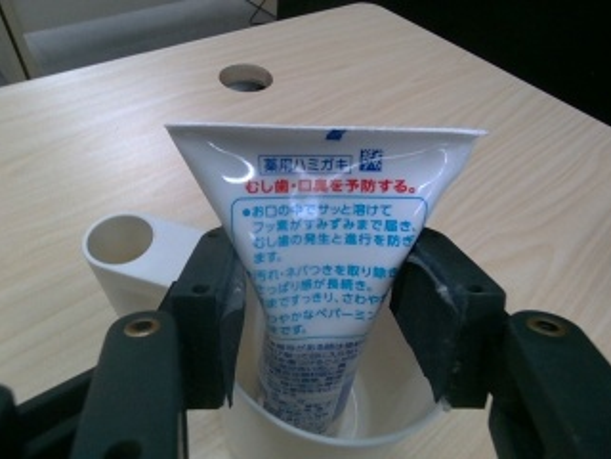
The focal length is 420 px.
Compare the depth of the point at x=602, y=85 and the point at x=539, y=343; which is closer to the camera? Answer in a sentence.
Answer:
The point at x=539, y=343 is in front.
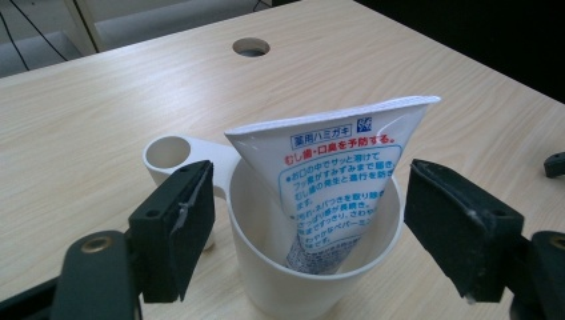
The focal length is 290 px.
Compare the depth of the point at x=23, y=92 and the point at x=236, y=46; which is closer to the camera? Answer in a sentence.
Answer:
The point at x=23, y=92 is in front.
